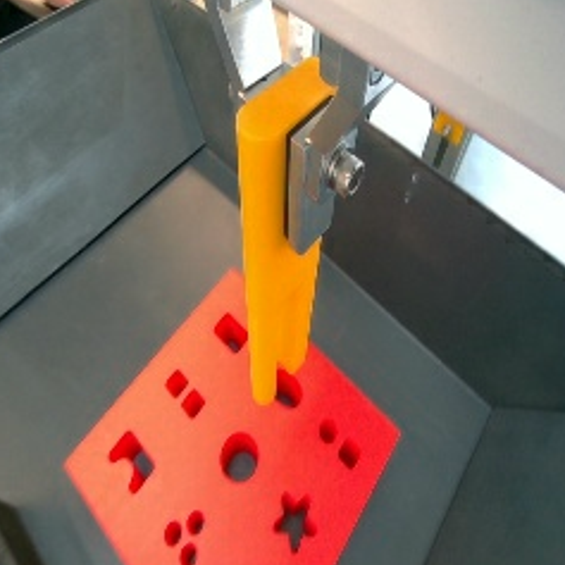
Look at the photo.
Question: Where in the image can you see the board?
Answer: 134,425

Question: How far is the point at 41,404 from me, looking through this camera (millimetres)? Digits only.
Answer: 413

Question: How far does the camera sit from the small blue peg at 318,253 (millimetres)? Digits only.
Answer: Not in view.

